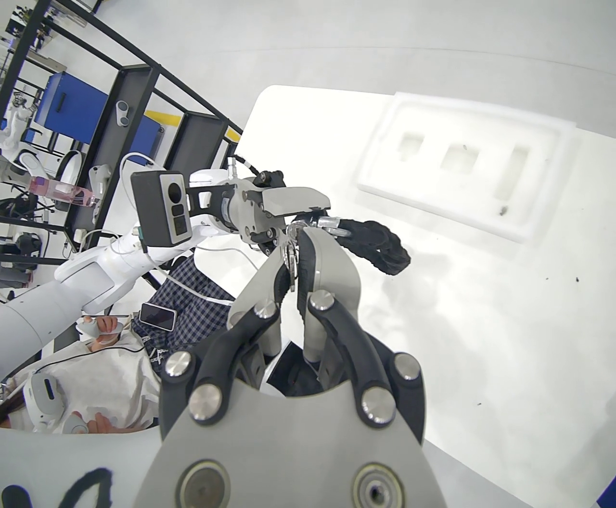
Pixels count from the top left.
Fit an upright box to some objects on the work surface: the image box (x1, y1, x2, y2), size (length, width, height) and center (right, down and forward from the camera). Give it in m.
1. white foam tray: [358, 92, 575, 242], [0.312, 0.219, 0.038], [0.269, -0.171, 0.403] m

